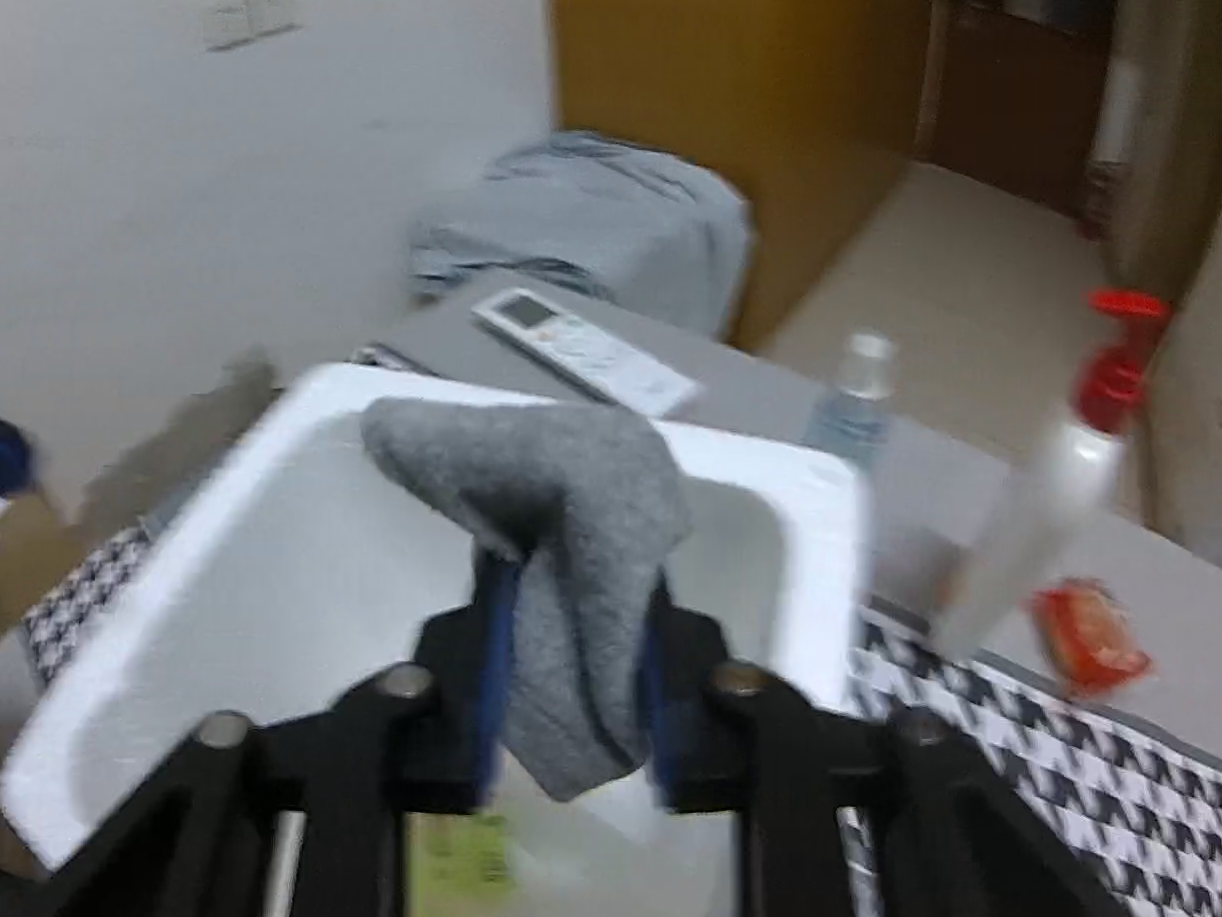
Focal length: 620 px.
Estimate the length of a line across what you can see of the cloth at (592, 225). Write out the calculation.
Physical size ~ 72.0 cm
Edges: (434, 202), (750, 248)
Size in the image = sqrt((750 - 434)**2 + (248 - 202)**2) = 319 px
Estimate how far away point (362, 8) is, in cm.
94.8
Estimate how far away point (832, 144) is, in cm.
157.3
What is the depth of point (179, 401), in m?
1.00
